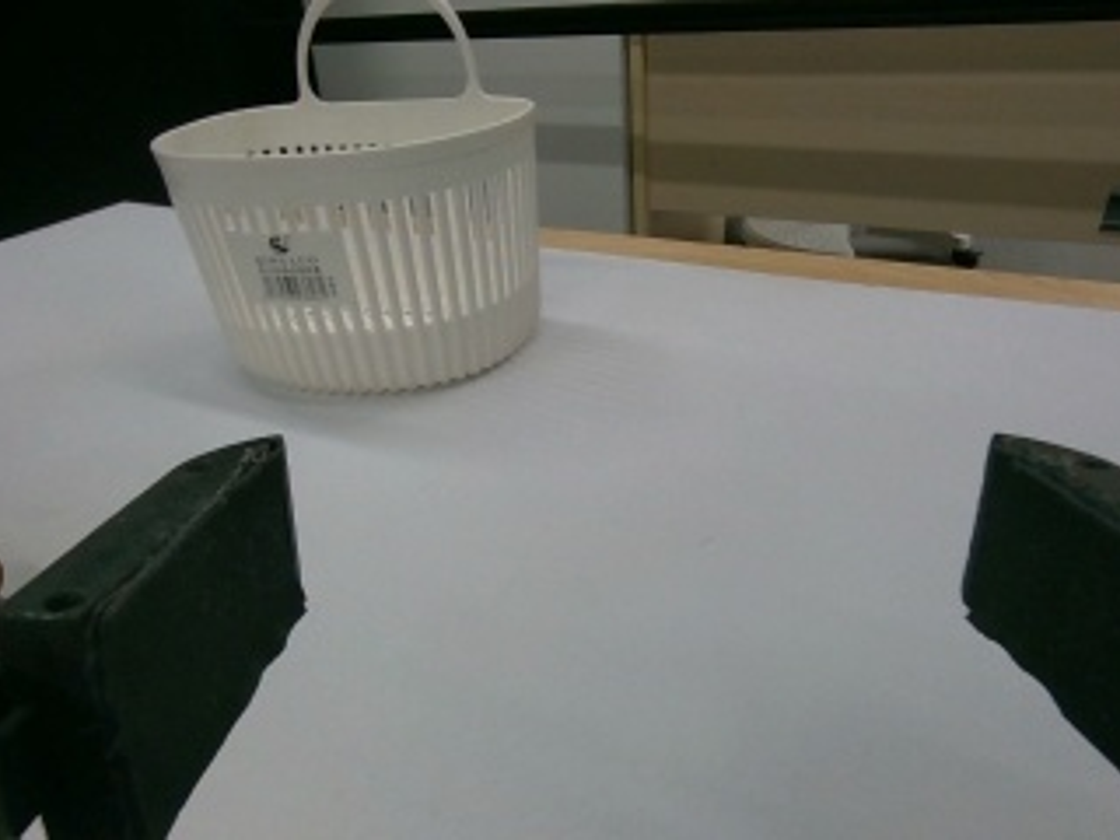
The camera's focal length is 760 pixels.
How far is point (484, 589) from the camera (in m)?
0.217
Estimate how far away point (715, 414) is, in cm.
29.0
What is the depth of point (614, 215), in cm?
154.7
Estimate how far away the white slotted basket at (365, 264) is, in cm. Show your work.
Actual size ≈ 14.4 cm
Opposite edges: (173, 197), (537, 197)
Apparent size = 537 - 173 = 364 px
Distance from the camera = focal length * actual size / apparent size = 760 * 14.4 / 364 = 30.1 cm
